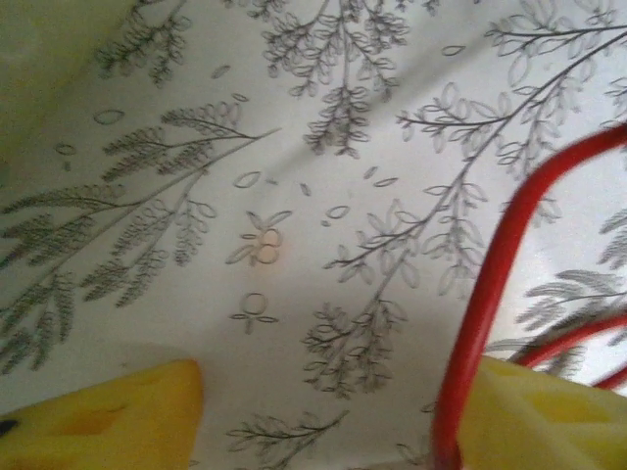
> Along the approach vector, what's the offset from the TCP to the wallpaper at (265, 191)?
Looks like 20 millimeters.
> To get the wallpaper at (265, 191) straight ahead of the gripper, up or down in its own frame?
Shift up.
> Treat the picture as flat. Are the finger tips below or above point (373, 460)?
In the picture, the finger tips are above point (373, 460).
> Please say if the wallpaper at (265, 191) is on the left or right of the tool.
It's left for the wallpaper at (265, 191).
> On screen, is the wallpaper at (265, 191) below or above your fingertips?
The wallpaper at (265, 191) appears above the fingertips in the 2D image.
